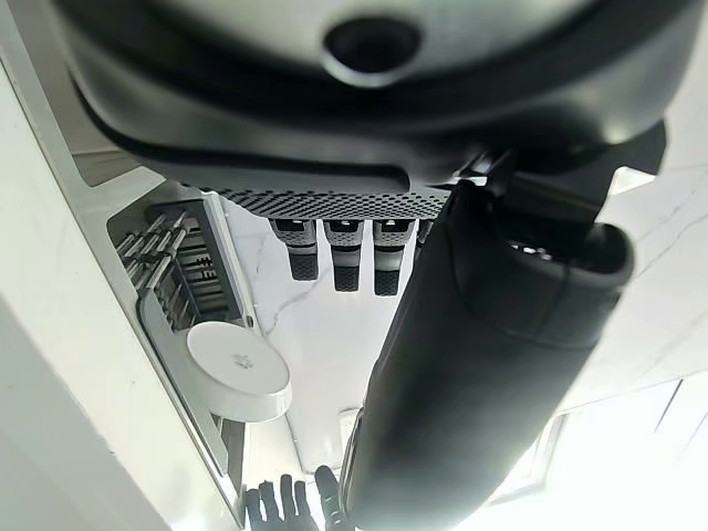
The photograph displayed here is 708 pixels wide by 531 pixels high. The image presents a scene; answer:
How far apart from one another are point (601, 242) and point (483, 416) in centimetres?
3.6

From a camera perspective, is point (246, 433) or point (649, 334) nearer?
point (246, 433)

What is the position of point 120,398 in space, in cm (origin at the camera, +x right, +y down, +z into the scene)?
(-13.8, 6.6, 18.7)

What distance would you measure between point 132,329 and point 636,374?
1.28m

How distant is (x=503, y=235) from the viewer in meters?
0.05

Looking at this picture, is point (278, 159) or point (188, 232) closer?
point (278, 159)

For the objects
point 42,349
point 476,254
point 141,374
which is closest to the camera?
point 476,254

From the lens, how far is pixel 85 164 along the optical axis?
19.6 centimetres

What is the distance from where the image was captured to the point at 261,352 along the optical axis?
1.526 feet

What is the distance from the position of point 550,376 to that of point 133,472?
0.24 m

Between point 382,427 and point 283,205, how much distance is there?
0.07m

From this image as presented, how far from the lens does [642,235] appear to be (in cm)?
77.1

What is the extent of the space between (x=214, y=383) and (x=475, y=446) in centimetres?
37.5

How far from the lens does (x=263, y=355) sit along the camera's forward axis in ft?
1.51

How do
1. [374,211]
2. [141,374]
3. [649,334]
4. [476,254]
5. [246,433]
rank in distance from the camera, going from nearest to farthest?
[476,254] → [374,211] → [141,374] → [246,433] → [649,334]

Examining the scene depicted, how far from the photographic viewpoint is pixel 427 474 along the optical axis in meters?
0.07

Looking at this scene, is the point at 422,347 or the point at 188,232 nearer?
the point at 422,347

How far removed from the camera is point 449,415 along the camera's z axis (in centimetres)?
6.3

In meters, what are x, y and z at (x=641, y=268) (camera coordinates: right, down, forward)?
(0.664, -0.029, 0.818)

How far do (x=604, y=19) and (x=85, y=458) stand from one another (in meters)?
0.26

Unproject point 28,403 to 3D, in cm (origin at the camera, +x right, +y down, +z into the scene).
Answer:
(-16.1, 5.8, 15.7)

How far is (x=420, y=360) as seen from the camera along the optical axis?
6.2cm

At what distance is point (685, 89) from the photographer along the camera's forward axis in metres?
0.63
